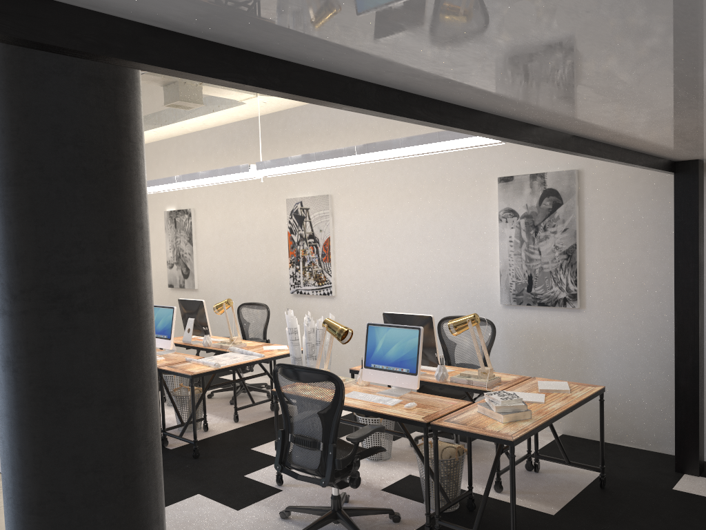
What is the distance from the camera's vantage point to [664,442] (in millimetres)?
4908

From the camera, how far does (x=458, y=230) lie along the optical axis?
6040mm

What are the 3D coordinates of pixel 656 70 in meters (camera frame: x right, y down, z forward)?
(0.90, -0.60, 1.81)

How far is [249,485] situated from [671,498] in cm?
294

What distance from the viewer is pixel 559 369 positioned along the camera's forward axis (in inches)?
215

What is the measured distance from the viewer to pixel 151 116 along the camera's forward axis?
679 cm

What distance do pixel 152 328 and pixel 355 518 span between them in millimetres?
2369

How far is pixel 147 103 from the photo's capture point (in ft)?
31.6

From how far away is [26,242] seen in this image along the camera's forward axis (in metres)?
1.90

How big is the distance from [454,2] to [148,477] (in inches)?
71.0

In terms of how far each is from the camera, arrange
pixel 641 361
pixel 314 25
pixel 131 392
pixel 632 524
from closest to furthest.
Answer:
pixel 314 25
pixel 131 392
pixel 632 524
pixel 641 361

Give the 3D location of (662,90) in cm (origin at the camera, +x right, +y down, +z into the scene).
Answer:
(106, -63, 209)

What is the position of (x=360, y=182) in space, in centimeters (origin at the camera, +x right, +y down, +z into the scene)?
(8, -103, 684)

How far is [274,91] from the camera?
1.56 metres

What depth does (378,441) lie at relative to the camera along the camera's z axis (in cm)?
492

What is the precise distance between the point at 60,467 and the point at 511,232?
4490 millimetres

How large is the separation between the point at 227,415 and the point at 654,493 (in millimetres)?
4070

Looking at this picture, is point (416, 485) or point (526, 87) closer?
point (526, 87)

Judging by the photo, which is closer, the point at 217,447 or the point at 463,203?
the point at 217,447

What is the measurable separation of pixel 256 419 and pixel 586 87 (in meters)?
5.05

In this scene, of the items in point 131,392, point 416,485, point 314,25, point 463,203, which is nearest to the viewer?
point 314,25

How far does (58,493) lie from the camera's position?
1952 millimetres

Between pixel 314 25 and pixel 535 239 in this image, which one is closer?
pixel 314 25
